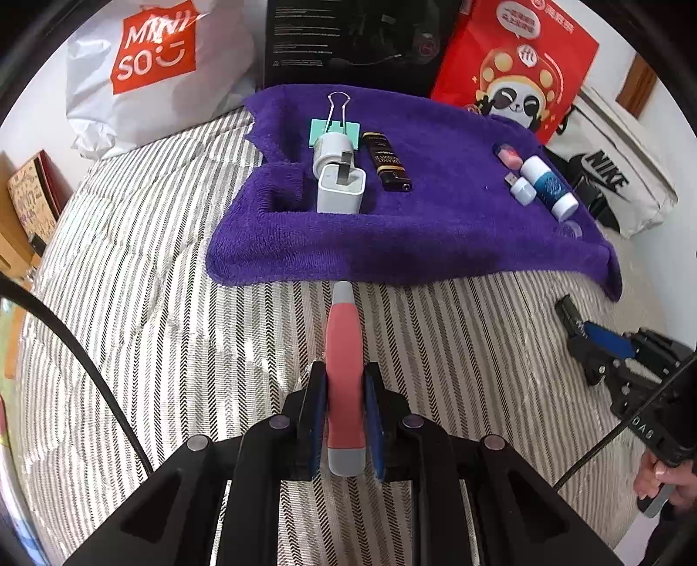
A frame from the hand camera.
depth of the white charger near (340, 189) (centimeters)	14
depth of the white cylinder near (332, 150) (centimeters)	16
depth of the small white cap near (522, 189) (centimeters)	20
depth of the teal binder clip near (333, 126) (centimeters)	19
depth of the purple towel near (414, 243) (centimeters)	13
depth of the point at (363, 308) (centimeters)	14
